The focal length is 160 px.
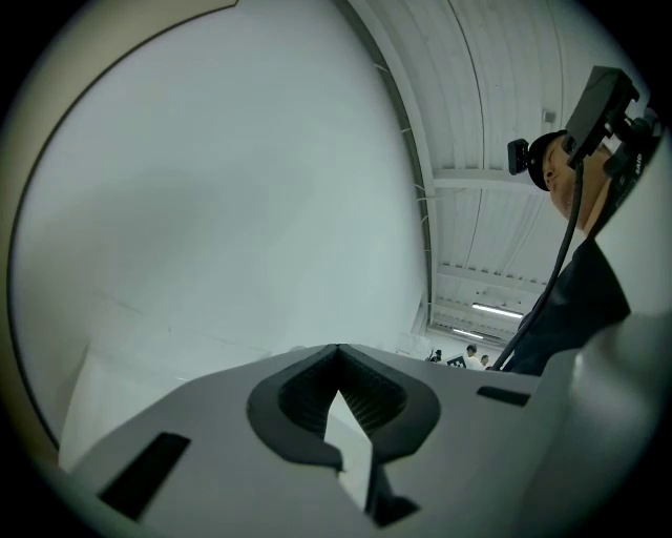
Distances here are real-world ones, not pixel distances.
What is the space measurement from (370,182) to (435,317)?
6126 millimetres

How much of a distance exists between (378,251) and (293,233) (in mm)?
677

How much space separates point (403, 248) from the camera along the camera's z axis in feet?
4.903

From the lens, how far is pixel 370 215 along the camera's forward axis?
0.888 meters

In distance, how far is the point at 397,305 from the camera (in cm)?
164.1

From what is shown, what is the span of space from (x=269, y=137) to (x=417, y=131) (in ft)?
4.463

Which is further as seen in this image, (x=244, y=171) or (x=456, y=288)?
(x=456, y=288)

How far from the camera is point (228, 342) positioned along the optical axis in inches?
15.53

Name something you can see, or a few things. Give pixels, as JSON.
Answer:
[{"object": "ribbed ceiling", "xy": [494, 127]}, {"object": "strip light", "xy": [502, 311]}]

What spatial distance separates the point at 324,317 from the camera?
71.9cm

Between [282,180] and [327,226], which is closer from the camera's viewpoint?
[282,180]

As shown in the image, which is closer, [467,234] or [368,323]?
[368,323]

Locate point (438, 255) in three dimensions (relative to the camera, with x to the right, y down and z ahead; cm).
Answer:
(191.9, -25.6, 266.2)

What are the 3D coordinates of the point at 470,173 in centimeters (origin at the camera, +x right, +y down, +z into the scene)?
(134.0, -94.6, 115.0)

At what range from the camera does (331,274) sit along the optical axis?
70.6 cm

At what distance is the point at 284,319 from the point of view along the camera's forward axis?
0.545m

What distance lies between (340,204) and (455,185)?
1422 mm

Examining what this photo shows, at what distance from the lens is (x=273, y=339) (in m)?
0.518
